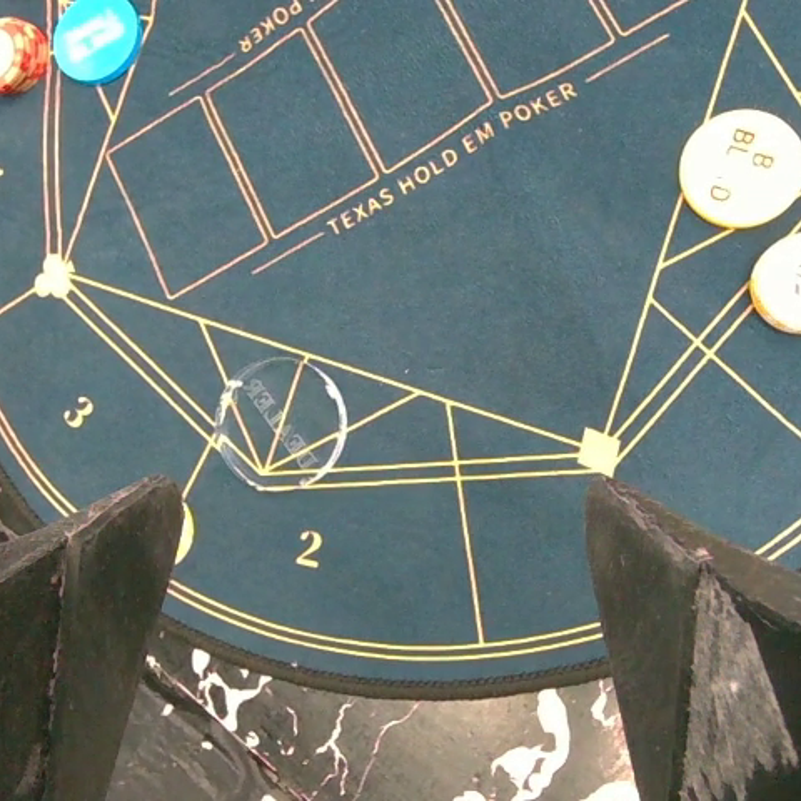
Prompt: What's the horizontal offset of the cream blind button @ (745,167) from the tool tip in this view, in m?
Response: right: 0.150 meters

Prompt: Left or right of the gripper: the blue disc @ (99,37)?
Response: left

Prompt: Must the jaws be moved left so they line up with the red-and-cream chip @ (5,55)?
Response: yes

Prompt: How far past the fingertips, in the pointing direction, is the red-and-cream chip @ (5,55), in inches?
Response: 12.1 inches

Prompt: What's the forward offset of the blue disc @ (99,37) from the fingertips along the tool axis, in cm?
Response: 31.0 centimeters

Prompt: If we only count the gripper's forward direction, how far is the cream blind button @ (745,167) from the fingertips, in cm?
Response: 18.9 centimeters

